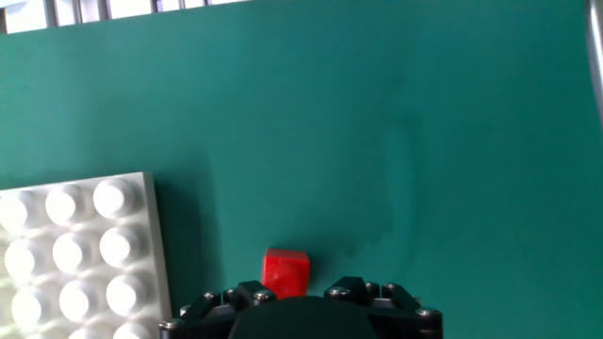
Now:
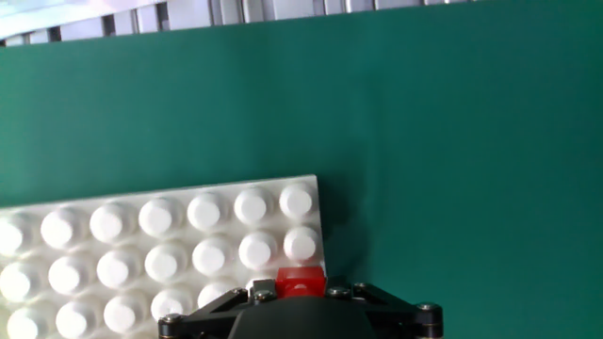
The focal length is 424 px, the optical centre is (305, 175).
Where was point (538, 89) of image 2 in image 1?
[390, 82]
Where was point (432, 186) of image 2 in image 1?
[283, 186]
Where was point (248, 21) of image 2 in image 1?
[85, 21]
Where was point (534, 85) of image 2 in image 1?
[386, 77]
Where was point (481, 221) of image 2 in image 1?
[340, 223]
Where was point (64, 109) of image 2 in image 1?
out of view
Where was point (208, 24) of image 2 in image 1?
[45, 25]
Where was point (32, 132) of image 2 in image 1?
out of view
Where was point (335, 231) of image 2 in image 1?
[181, 234]
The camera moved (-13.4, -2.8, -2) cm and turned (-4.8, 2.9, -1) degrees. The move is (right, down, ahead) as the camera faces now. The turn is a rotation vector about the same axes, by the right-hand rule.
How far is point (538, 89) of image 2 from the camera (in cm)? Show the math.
Match in image 1: (390, 82)
Lens distortion: small
With the camera's turn undone = (390, 82) rotated by (4.8, -2.9, 1) degrees = (371, 46)
Parallax in x = 371 − 538 = -167 px
Pixels from centre = 371 − 305 = 66 px
Depth = (focal length × move right − pixels from centre × move ahead) ÷ parallax = (424 × (-13.4) − 66 × (-2)) ÷ (-167) = (-5681.6 − (-132)) ÷ (-167) = -5549.6 ÷ (-167) = 33.2 cm
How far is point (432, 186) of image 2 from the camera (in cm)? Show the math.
Match in image 1: (283, 186)
Lens distortion: small
With the camera's turn undone = (283, 186) rotated by (4.8, -2.9, 1) degrees = (261, 150)
Parallax in x = 261 − 432 = -171 px
Pixels from centre = 261 − 305 = -44 px
Depth = (focal length × move right − pixels from centre × move ahead) ÷ parallax = (424 × (-13.4) − (-44) × (-2)) ÷ (-171) = (-5681.6 − 88) ÷ (-171) = -5769.6 ÷ (-171) = 33.7 cm
